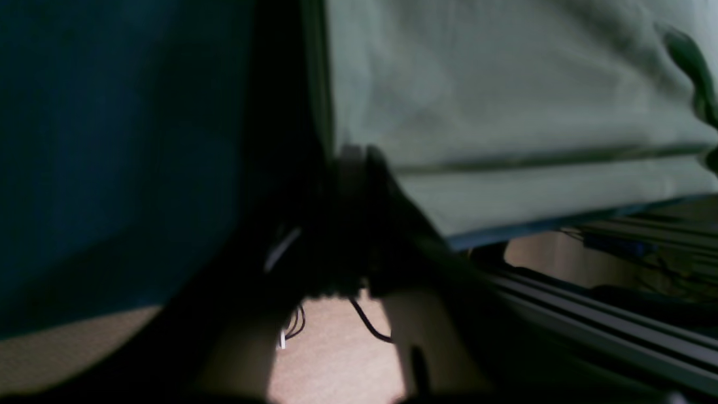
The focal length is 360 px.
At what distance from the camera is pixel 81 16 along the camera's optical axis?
0.085 metres

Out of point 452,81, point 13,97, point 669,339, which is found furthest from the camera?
point 669,339

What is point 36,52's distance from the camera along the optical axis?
82 millimetres

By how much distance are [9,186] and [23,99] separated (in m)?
0.022

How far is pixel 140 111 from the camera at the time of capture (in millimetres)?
95

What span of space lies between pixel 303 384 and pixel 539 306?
2.778 feet

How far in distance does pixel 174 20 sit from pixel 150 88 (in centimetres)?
2.0

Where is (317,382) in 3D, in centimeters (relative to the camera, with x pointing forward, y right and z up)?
(99.2, -11.8, -50.9)

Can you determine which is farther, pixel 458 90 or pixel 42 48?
pixel 458 90

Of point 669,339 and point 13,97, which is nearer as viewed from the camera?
point 13,97

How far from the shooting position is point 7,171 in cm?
8.3

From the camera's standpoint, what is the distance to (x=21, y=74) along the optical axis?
8.1cm

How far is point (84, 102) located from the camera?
88 mm

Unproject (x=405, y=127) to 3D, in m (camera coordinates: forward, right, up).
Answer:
(0.147, 0.019, 0.031)

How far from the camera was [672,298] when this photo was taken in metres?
0.885

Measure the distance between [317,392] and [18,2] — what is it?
3.575ft

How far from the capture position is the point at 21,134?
8.3cm

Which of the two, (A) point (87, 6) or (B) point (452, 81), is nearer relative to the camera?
(A) point (87, 6)

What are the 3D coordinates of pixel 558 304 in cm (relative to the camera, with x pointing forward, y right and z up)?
(29.7, 16.3, -8.5)

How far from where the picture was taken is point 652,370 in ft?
0.765

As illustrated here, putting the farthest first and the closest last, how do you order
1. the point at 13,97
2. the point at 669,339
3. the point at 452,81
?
the point at 669,339
the point at 452,81
the point at 13,97

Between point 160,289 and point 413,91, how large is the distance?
11.9cm
